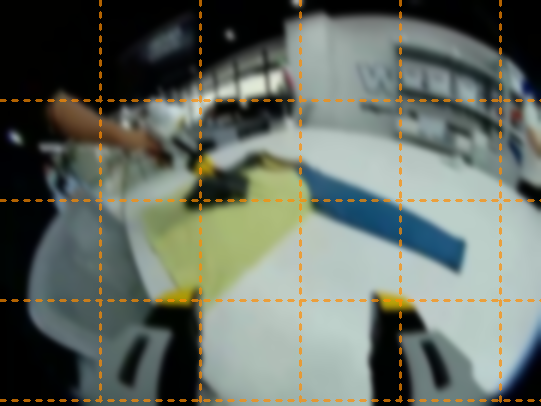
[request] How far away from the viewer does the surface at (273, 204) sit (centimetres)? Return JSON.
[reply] {"value_cm": 33.8}
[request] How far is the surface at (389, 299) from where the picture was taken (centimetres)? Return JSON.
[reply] {"value_cm": 8.4}
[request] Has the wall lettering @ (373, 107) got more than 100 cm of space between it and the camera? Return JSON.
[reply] {"value": true}
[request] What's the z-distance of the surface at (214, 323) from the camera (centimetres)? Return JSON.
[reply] {"value_cm": 15.5}
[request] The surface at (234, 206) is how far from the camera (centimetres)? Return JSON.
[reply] {"value_cm": 34.1}
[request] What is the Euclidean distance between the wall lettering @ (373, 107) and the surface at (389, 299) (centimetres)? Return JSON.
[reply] {"value_cm": 278.0}
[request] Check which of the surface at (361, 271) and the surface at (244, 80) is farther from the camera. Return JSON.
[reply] {"value": "surface at (244, 80)"}
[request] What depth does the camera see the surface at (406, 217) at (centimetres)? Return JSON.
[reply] {"value_cm": 26.7}
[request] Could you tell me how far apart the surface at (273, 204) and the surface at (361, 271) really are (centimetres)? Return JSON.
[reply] {"value_cm": 20.1}
